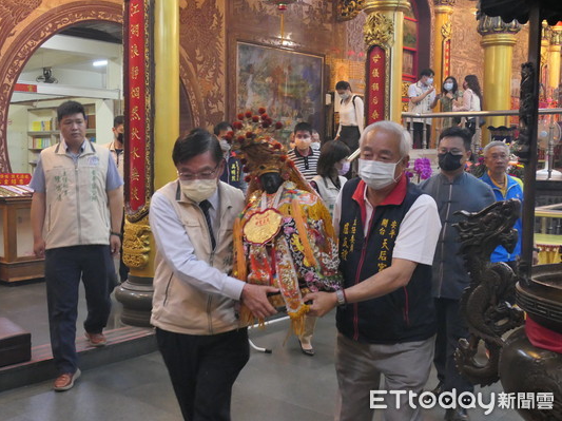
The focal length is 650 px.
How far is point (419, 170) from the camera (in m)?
6.234
